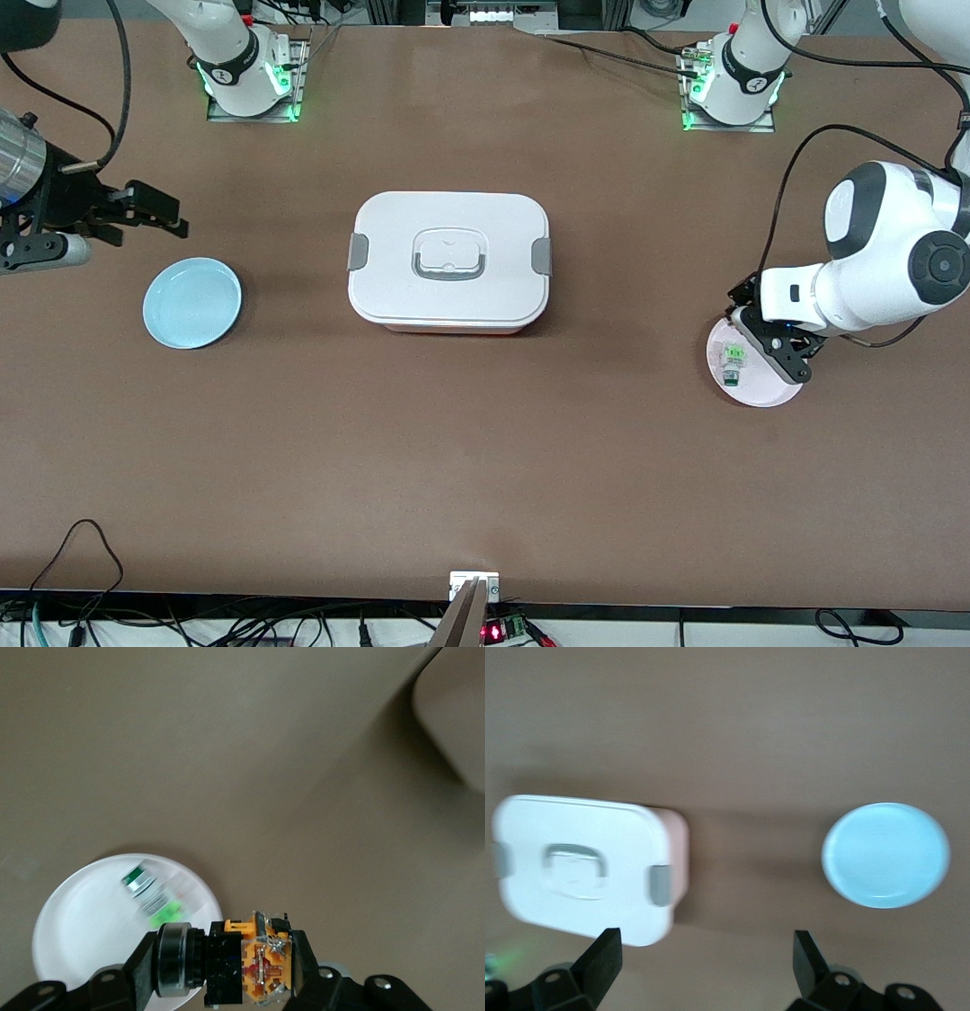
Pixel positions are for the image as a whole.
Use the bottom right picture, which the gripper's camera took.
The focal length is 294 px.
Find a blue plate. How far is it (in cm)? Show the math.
Location: (885, 855)
Edges: (822, 855), (950, 855)
Size in the image = 950 - 822 = 128 px
Physical size ≈ 20.5 cm
Depth = focal length * physical size / size in the image = 294 * 20.5 / 128 = 47.1 cm
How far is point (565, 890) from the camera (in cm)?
49.8
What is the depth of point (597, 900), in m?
0.483
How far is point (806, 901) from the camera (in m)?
0.556
